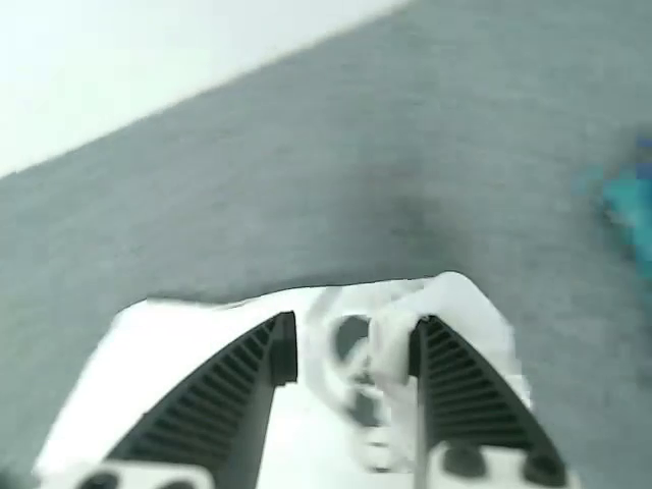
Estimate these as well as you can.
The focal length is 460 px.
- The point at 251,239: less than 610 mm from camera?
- yes
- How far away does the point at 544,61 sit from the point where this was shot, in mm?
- 334 mm
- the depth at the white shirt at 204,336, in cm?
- 29.8 cm
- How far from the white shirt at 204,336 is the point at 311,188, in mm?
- 120 mm
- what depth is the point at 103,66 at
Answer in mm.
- 351 mm
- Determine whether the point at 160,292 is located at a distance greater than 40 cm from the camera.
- no
